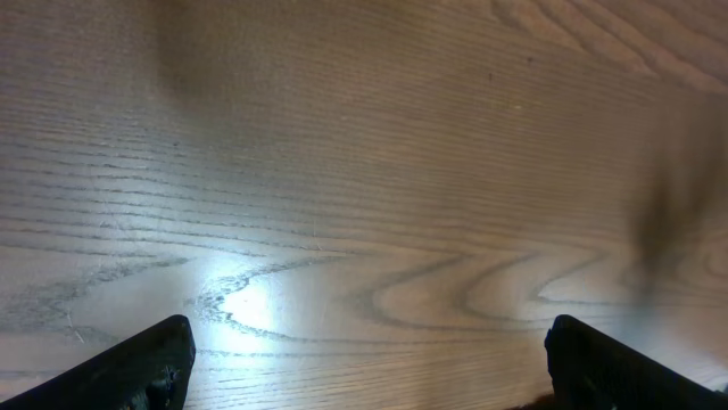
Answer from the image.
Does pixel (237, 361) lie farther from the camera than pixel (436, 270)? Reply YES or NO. NO
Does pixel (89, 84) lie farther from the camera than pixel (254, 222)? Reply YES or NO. NO
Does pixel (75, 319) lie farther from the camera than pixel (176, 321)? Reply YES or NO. YES
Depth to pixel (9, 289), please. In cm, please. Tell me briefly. Seen from the camera, pixel (9, 289) lies at a depth of 19.8 cm.
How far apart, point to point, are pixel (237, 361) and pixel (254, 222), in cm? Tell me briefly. A string stretched from pixel (237, 361) to pixel (254, 222) would measure 10.9 cm.
